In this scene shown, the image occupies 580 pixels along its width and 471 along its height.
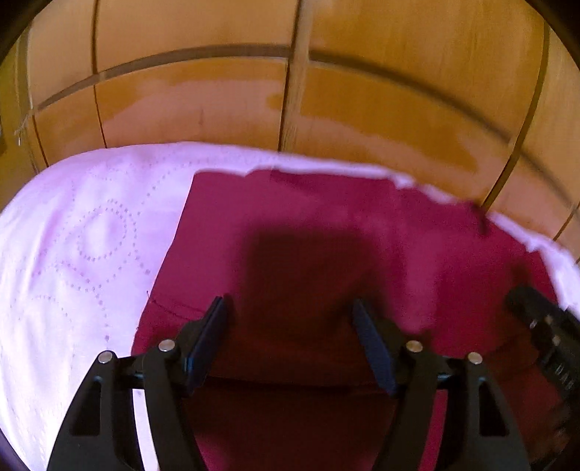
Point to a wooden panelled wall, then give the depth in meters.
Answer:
(289, 90), 0.262 meters

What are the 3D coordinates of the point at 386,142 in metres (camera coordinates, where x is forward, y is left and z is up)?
(0.296, -0.143, 0.139)

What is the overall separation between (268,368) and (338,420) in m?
0.049

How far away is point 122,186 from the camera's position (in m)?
0.184

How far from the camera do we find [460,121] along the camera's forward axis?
23.8cm

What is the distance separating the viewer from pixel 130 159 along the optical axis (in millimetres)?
211

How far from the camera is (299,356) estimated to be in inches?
4.24

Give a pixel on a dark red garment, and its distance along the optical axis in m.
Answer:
(326, 226), 0.161 m

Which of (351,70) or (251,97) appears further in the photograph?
(251,97)

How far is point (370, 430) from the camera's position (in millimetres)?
82

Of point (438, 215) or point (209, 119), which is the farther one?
point (209, 119)

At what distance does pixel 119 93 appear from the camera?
25.2cm

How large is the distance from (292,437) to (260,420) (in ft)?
0.062

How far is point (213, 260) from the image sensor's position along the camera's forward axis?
0.135 metres

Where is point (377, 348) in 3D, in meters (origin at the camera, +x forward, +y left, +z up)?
(0.079, -0.036, -0.045)

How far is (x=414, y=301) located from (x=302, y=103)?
27.4 centimetres

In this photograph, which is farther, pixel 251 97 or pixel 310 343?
pixel 251 97

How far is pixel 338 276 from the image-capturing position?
0.139 metres

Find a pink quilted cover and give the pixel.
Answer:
[78,237]

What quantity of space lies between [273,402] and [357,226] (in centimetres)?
13.2
